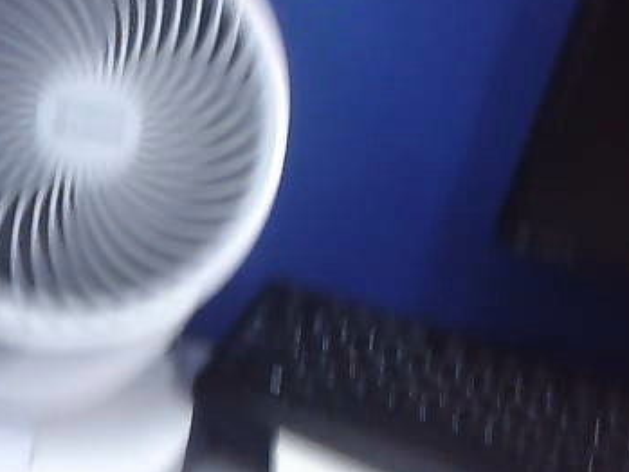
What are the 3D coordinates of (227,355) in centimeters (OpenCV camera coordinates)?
(-5.4, 7.5, 51.2)

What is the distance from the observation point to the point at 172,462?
45.9 centimetres

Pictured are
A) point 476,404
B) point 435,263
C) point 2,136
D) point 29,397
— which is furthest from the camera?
point 435,263

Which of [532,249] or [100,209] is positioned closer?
[100,209]

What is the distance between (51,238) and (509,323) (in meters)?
0.39

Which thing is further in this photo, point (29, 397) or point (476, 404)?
point (476, 404)

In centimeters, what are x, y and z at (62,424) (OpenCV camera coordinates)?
(-14.3, 10.7, 45.6)

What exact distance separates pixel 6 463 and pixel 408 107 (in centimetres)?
33.9

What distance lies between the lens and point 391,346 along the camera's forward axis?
54.9 cm

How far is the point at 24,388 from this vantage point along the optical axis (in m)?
0.42

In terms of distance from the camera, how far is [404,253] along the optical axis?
606 millimetres

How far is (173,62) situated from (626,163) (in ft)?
0.80

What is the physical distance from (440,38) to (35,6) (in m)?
0.30

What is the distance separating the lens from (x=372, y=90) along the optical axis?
0.56 metres

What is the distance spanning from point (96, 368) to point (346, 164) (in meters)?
0.23

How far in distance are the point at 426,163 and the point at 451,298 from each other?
0.355 feet

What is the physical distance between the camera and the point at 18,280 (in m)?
0.34

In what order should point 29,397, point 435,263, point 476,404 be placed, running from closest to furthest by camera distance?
1. point 29,397
2. point 476,404
3. point 435,263

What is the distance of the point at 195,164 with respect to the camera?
37.3 centimetres

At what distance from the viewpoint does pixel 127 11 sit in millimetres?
344

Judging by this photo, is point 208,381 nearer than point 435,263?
Yes

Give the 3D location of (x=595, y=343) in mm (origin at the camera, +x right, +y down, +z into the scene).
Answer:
(208, 79, 638)

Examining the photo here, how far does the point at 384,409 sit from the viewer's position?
0.49m
